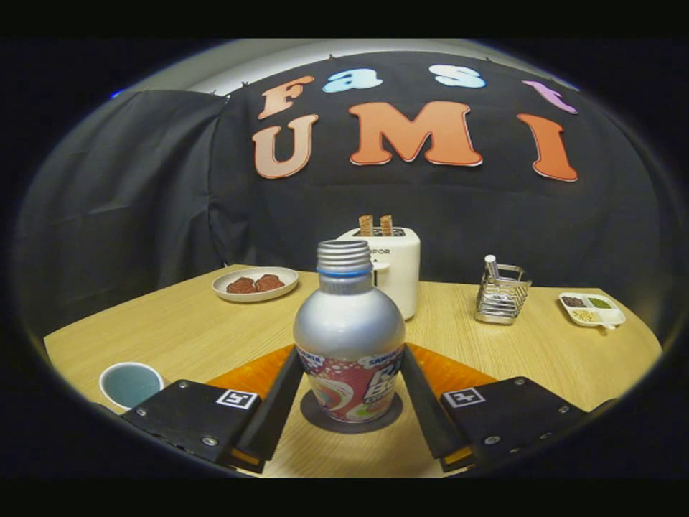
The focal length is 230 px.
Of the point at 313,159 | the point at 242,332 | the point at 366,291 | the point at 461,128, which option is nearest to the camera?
the point at 366,291

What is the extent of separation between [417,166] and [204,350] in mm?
686

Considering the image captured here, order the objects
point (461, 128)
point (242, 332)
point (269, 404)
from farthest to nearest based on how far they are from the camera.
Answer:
1. point (461, 128)
2. point (242, 332)
3. point (269, 404)

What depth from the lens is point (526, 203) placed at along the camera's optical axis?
49.7cm

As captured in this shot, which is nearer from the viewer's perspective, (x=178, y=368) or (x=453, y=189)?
(x=178, y=368)

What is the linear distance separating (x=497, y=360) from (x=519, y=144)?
63.0 centimetres

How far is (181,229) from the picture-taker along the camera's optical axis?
70.8cm

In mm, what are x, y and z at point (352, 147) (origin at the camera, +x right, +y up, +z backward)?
(24, 379, -629)

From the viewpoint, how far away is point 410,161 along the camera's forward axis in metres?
0.587

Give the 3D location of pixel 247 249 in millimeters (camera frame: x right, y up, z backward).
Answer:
(-376, 43, -864)

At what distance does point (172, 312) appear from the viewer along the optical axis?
0.406 metres

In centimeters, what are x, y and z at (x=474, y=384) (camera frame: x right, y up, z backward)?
(6.1, -6.7, -8.3)

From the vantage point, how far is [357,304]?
0.113 metres

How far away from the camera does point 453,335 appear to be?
12.62 inches

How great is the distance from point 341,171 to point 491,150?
452 mm

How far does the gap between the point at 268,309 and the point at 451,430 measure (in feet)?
1.428

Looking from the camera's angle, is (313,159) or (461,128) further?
(313,159)

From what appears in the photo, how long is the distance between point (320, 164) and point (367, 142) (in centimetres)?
16.8

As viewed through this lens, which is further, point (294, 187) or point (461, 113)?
point (294, 187)

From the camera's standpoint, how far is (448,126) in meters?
0.507

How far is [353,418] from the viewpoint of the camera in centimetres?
13.0

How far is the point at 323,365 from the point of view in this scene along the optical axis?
10.9cm

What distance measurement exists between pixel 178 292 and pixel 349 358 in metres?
0.625
